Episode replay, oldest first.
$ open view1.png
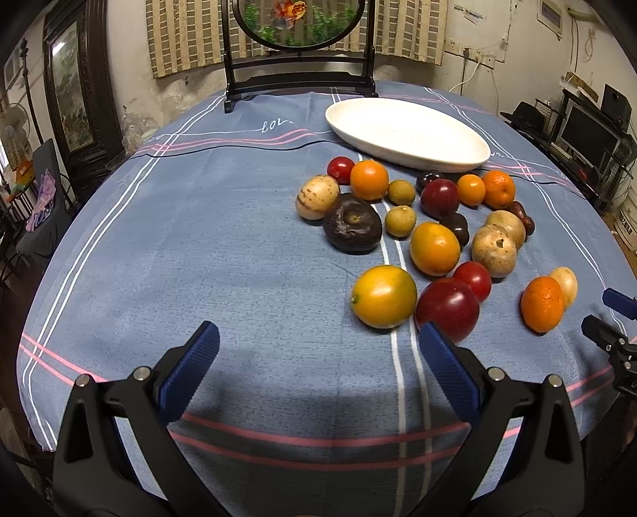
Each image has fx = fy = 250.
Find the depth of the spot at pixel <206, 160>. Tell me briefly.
Somewhere near 0.286 m.
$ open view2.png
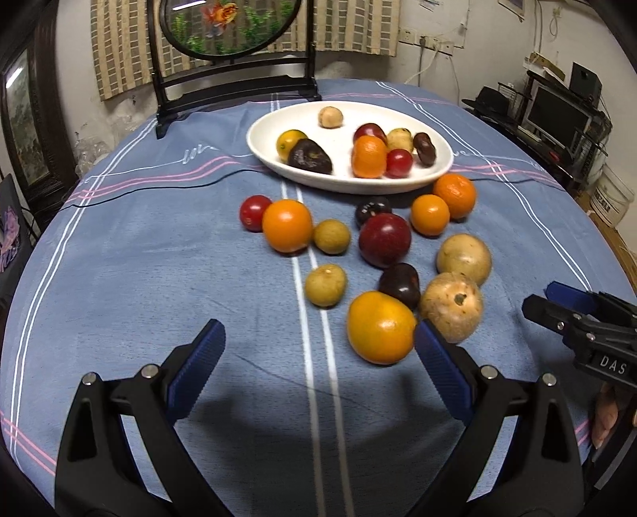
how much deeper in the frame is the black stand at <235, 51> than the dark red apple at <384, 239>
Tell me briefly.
0.205 m.
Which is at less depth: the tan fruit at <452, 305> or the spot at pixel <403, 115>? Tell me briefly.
The closer one is the tan fruit at <452, 305>.
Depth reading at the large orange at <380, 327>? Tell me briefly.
Looks like 0.114 m.
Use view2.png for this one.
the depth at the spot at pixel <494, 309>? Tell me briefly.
Estimated at 0.149 m.
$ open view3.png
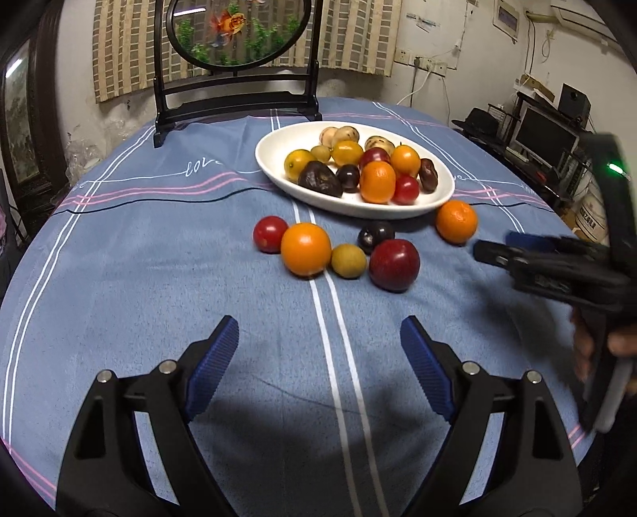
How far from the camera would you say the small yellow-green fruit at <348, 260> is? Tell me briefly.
That's 0.179 m.
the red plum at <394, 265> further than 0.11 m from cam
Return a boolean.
true
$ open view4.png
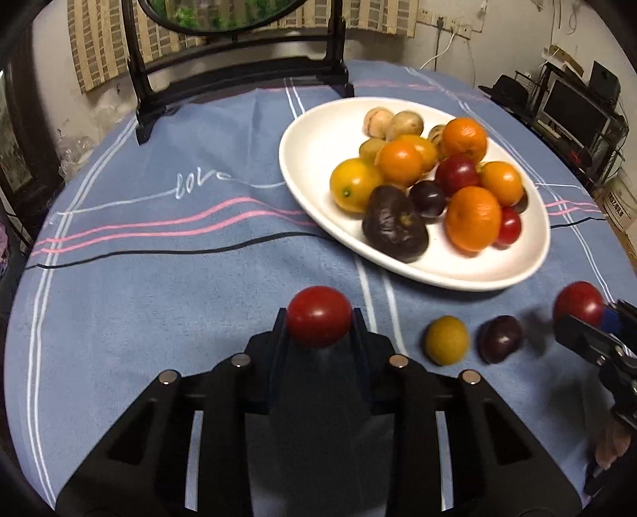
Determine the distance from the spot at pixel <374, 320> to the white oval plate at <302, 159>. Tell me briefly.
About 0.137 m.
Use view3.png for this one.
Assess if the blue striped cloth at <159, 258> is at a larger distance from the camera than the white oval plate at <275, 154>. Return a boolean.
false
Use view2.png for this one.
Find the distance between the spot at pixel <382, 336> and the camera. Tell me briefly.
Close to 0.114 m.
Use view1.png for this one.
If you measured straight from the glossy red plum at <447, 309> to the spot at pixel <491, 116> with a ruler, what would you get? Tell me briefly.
I get 0.687 m.
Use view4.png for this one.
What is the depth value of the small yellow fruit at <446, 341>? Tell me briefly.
Roughly 0.109 m.
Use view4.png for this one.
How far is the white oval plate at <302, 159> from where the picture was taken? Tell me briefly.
Close to 0.192 m.
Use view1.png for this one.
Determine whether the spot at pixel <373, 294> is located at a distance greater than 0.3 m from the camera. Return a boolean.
false
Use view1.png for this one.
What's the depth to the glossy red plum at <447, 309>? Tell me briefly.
Approximately 0.120 m.
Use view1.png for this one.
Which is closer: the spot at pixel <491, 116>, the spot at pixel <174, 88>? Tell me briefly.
That's the spot at pixel <491, 116>.
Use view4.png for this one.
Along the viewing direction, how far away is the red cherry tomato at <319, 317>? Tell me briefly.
Looks like 0.102 m.
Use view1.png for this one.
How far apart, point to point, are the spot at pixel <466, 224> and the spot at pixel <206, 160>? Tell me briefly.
Best guess: 0.311 m.
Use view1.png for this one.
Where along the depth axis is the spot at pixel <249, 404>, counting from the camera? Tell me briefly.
Close to 0.109 m.
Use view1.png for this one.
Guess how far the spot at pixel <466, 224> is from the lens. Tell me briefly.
0.181 m from the camera.
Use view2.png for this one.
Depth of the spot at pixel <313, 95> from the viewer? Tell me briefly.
The camera is 0.445 m from the spot at pixel <313, 95>.
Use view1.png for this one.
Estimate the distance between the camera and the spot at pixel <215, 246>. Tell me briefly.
Approximately 0.193 m.
